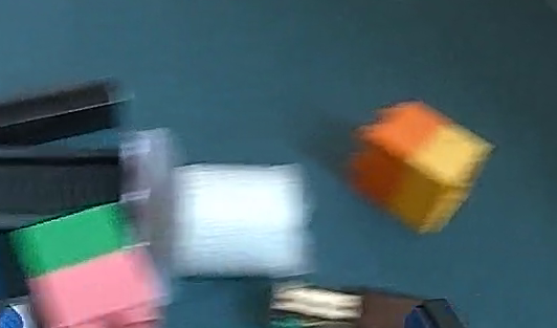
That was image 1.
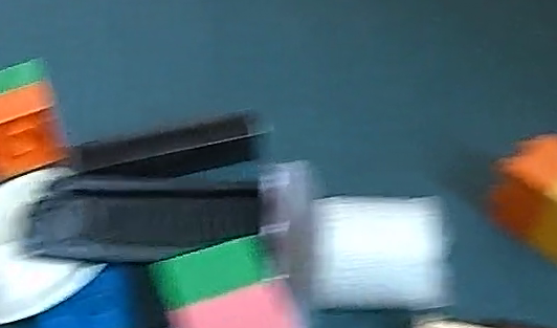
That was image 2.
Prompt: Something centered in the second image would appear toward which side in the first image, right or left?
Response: Left

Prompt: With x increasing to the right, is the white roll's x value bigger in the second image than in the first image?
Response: Yes

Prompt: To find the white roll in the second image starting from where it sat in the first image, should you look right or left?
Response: Right

